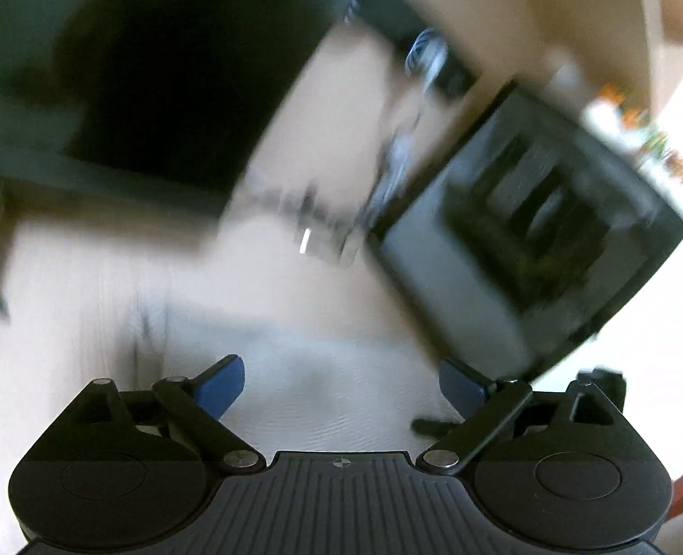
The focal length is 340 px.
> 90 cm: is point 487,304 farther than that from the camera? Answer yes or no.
No
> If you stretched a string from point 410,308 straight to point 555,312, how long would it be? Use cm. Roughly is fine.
About 25 cm
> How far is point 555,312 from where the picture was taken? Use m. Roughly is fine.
About 0.36 m
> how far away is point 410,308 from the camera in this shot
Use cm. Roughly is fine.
About 56 cm
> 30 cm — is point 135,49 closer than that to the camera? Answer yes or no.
Yes
